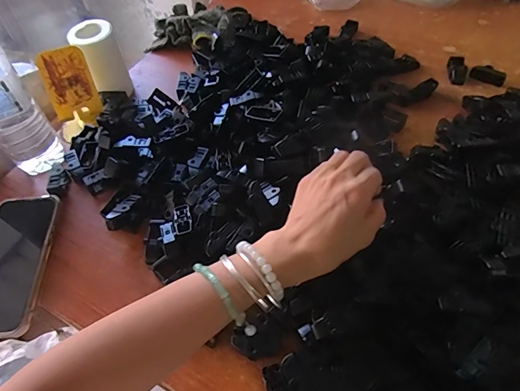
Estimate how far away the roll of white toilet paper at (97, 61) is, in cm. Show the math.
Edge pixels: (85, 20), (112, 91)
Physical span: about 11.6 cm
Span in the image = sqrt((112 - 85)^2 + (91 - 20)^2) = 76 px
Focal length: about 390 px
Depth = focal length * physical span / span in the image = 390 * 11.6 / 76 = 59.5 cm
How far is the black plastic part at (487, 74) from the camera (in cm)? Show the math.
Edge pixels: (470, 69), (505, 79)
Physical span: about 5.5 cm
Span in the image = sqrt((505 - 470)^2 + (79 - 69)^2) = 36 px
Depth = focal length * physical span / span in the image = 390 * 5.5 / 36 = 59.6 cm
